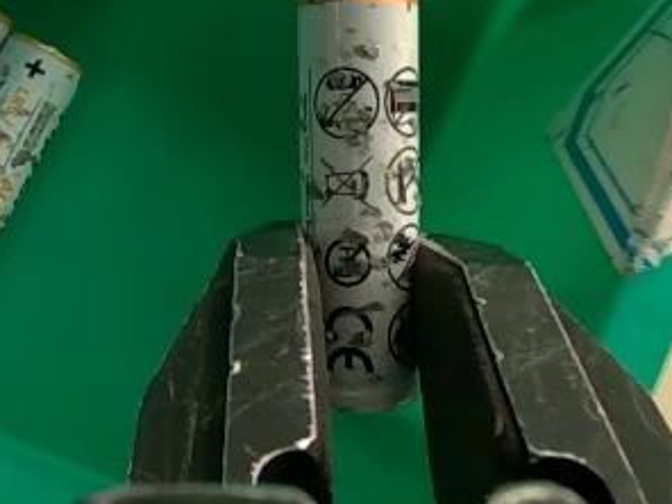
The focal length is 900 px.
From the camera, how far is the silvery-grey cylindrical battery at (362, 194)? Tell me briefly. Roughly 9.8 cm from the viewpoint.
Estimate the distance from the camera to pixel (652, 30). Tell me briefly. About 14.4 cm from the camera.
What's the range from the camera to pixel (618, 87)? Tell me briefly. Approximately 14.6 cm.
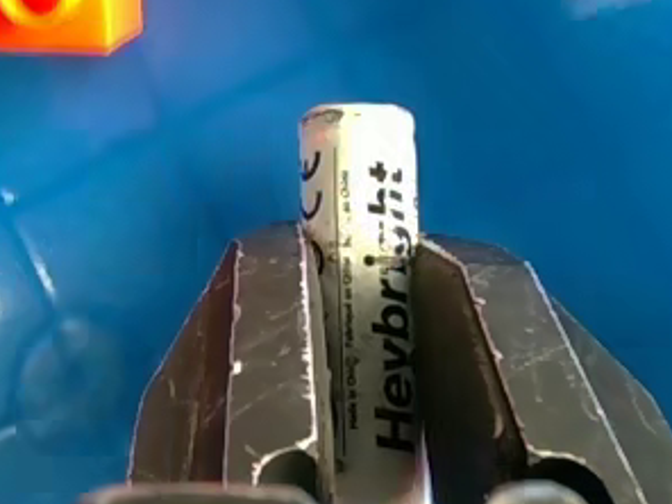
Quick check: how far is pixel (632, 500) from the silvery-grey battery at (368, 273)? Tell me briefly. About 4.3 cm.
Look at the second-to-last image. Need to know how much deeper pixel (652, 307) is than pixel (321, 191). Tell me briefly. By about 2.9 cm.
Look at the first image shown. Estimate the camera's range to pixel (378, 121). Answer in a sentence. That's 9.7 cm.
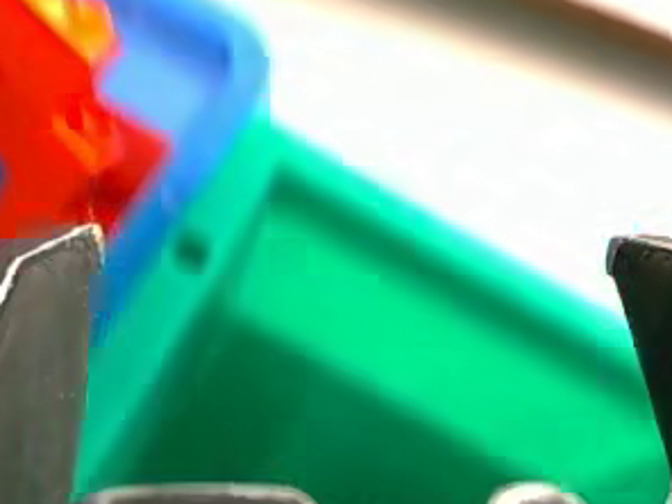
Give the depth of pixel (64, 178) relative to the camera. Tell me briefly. 18.2 cm, roughly.
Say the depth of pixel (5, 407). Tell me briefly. Depth: 6.8 cm.
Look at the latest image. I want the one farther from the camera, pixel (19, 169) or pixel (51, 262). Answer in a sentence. Pixel (19, 169) is the farther one.
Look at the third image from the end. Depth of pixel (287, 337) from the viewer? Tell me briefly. About 7.3 cm from the camera.
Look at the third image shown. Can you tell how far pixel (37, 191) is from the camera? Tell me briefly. About 18.6 cm.
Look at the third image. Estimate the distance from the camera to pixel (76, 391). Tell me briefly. Close to 8.9 cm.
